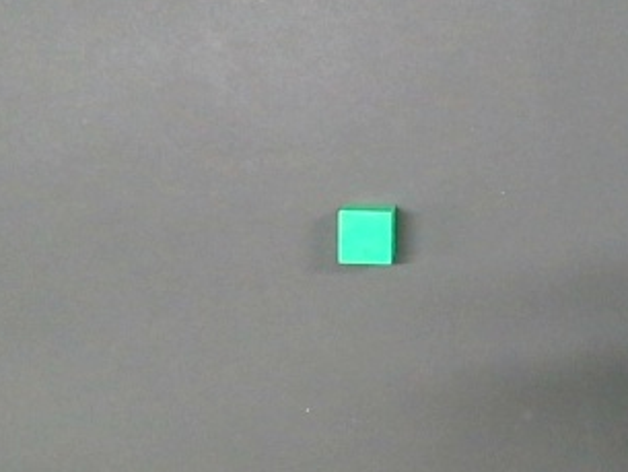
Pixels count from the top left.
true distance the spot at (52,367) to the spot at (342,316) (cm) = 22.3
pixel of the green cube = (367,236)
